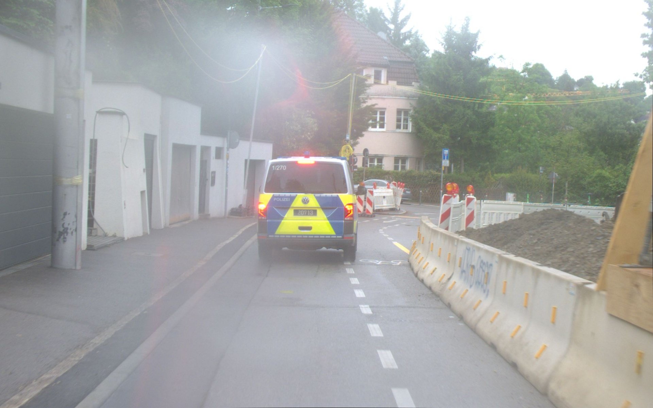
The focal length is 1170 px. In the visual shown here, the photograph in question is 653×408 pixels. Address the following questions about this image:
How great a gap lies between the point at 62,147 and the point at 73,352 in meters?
7.64

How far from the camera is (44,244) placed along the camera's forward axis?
17.9m

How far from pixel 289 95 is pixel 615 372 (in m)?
42.9

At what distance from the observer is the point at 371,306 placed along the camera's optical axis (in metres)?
14.1

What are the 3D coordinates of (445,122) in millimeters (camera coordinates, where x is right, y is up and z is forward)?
(7764, 4926, 74601)

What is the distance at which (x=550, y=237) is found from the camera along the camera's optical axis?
1419 centimetres

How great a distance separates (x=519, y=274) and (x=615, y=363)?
382cm

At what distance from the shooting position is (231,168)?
38871mm

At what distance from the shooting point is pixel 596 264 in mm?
10809

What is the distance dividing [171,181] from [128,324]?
62.6ft

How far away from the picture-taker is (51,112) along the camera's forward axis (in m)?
17.8

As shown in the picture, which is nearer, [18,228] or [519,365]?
[519,365]

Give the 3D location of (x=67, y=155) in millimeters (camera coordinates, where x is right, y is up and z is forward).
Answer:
(-3721, 637, 16864)

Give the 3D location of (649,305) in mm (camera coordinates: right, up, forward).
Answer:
(1836, -593, 6581)

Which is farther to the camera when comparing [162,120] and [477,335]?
[162,120]

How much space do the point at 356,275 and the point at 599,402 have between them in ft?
37.4

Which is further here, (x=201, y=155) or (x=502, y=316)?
(x=201, y=155)

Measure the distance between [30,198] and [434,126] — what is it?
59909mm

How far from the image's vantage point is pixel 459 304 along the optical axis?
14323mm

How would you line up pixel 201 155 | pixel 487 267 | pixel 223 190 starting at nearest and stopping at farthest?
1. pixel 487 267
2. pixel 201 155
3. pixel 223 190

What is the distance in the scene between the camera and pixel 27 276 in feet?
49.9

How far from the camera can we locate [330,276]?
17927 mm

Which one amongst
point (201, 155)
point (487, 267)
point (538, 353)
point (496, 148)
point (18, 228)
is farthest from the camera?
point (496, 148)
